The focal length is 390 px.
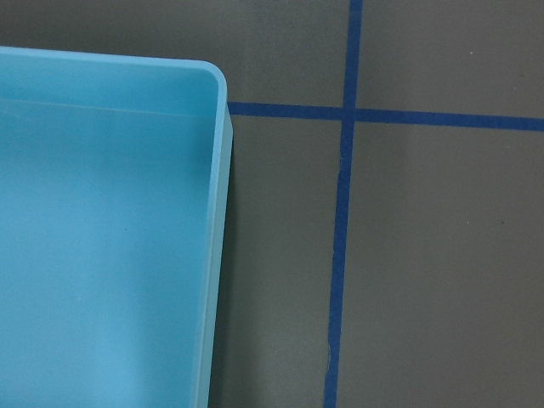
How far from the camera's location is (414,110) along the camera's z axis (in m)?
0.32

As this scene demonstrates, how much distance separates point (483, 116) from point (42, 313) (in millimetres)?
391

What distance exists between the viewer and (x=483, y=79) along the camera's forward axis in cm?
31.4

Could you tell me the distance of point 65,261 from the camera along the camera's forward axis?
0.32 m

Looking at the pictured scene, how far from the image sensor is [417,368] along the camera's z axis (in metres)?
0.32

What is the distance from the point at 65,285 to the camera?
32.0 cm

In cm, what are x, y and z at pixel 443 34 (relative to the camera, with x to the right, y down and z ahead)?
(13.7, -13.5, 31.4)

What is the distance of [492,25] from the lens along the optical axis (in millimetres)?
313

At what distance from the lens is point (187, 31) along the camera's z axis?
319 millimetres

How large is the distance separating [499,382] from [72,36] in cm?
44.8

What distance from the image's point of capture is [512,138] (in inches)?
12.36

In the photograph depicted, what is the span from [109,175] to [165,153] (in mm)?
49

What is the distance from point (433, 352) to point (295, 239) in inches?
5.69

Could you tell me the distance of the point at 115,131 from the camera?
31.8 cm

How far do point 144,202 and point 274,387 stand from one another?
0.601 ft

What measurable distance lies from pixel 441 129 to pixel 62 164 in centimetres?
30.8

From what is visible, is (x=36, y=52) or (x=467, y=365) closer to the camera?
(x=36, y=52)

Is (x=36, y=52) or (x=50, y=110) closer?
(x=36, y=52)

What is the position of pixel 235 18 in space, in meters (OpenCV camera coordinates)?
(-0.029, -0.150, 0.318)

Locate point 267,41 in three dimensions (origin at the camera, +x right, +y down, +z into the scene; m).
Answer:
(-0.004, -0.131, 0.318)
